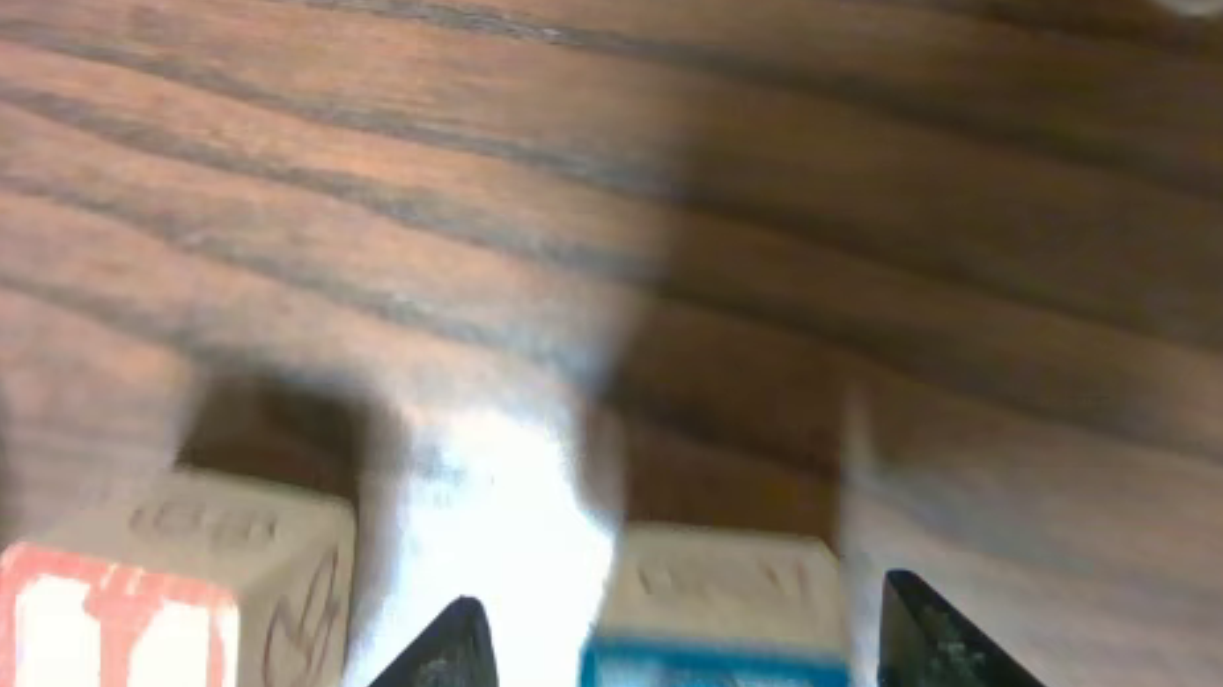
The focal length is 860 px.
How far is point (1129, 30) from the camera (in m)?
0.102
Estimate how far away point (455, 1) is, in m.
0.111
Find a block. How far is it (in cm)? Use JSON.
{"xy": [714, 653], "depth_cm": 8.7}
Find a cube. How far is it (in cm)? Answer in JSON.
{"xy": [170, 606], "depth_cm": 9.5}
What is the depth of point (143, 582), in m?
0.096
